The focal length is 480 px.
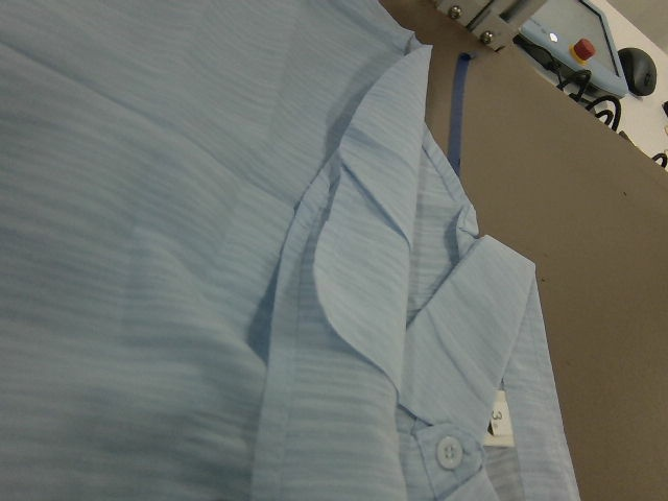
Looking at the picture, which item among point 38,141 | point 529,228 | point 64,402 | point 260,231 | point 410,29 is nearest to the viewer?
point 64,402

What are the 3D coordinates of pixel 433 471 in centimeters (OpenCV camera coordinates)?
(3.9, 8.9, 19.3)

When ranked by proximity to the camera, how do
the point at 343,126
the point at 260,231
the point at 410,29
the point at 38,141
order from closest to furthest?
the point at 38,141 < the point at 260,231 < the point at 343,126 < the point at 410,29

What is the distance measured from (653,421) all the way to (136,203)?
12.43 inches

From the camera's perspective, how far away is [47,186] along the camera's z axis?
163 mm

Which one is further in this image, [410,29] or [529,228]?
[410,29]

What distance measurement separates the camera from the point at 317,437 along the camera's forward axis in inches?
6.58

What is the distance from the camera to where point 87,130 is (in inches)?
7.08

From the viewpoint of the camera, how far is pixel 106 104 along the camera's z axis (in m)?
0.19

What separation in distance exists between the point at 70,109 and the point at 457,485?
21.0cm

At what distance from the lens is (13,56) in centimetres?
17.6

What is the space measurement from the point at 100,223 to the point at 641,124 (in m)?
0.89

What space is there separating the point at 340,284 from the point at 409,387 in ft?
0.18

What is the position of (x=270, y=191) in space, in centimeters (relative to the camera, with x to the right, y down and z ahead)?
(-2.9, -2.6, 21.5)

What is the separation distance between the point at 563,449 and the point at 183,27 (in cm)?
27.5

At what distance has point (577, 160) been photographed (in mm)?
388

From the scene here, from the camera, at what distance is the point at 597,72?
0.71 m

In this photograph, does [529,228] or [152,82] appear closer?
[152,82]

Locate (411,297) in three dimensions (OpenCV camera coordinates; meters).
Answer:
(0.037, 0.024, 0.233)

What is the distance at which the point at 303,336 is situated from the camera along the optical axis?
182 mm

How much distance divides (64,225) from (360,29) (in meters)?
0.22

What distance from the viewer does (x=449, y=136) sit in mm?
307

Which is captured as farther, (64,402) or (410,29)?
(410,29)
